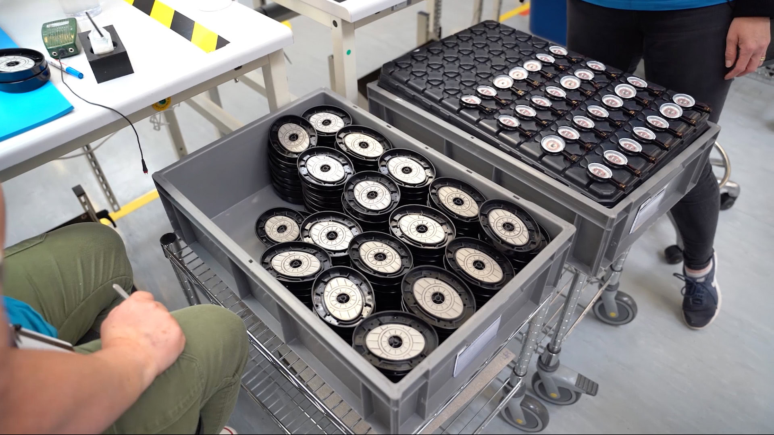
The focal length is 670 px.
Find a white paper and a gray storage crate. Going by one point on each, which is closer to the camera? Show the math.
White paper: pixel (475, 347), depth ≈ 95.5 cm
Gray storage crate: pixel (553, 193), depth ≈ 111.2 cm
Compare the depths: 95.5 < 111.2
Answer: white paper
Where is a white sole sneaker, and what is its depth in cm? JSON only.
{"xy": [718, 298], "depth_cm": 159.7}
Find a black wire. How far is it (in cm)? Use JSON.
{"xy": [103, 107], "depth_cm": 103.1}
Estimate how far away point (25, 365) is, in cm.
72.2
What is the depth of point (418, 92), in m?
1.290
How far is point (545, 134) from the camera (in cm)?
117.8
